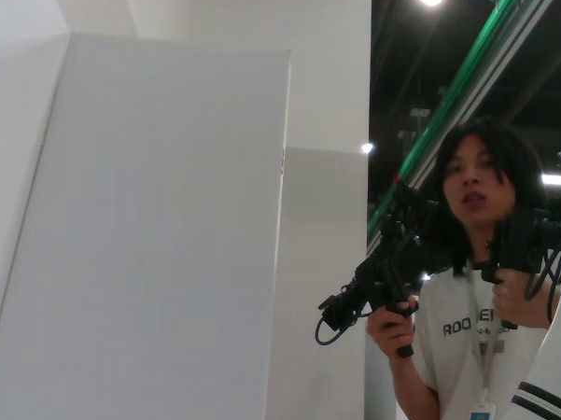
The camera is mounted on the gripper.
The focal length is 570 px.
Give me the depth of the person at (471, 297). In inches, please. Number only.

43.1

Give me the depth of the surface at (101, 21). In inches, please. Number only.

50.5

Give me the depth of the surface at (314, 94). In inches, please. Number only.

84.2

